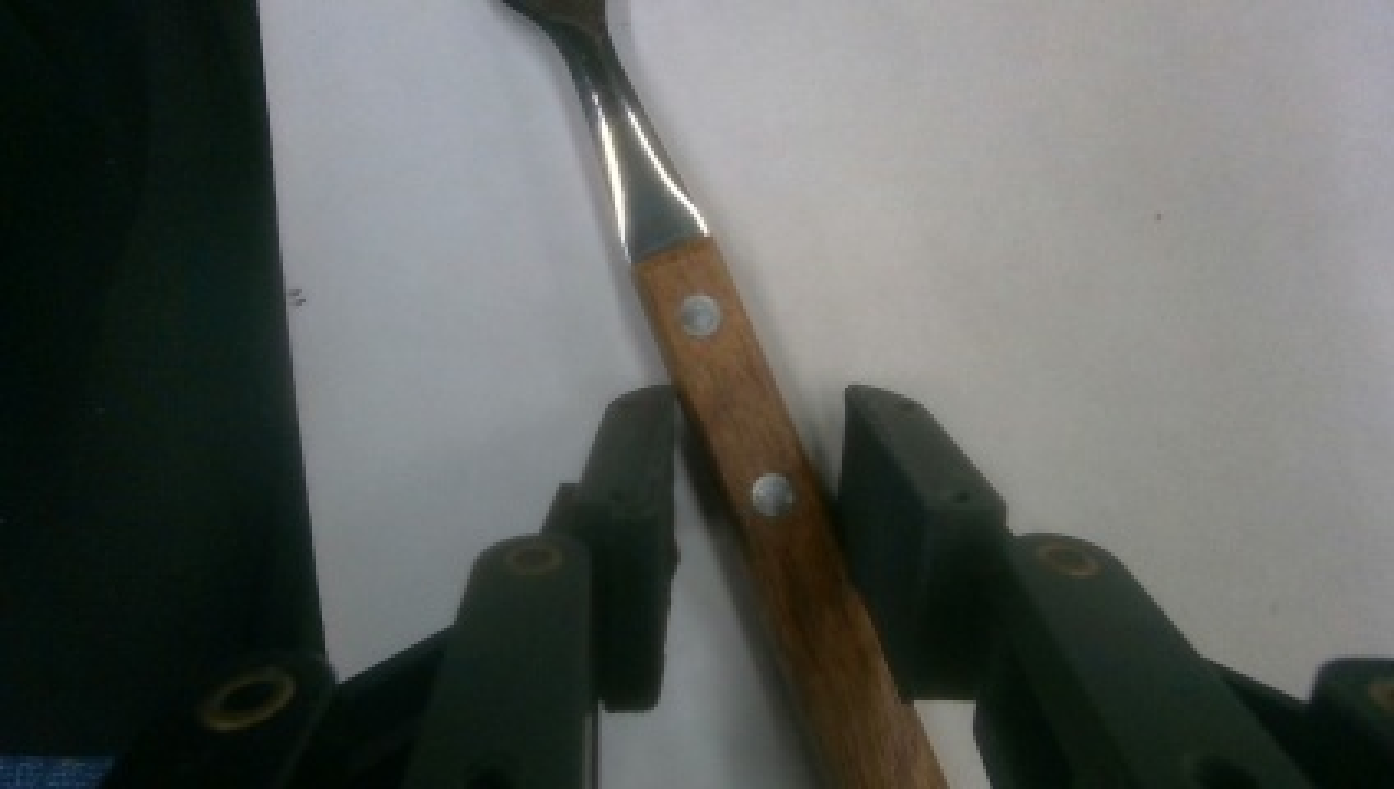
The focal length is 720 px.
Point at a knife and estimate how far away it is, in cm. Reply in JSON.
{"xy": [863, 731], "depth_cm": 8.5}
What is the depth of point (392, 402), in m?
0.113
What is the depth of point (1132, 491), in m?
0.112
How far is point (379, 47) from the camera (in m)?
0.116
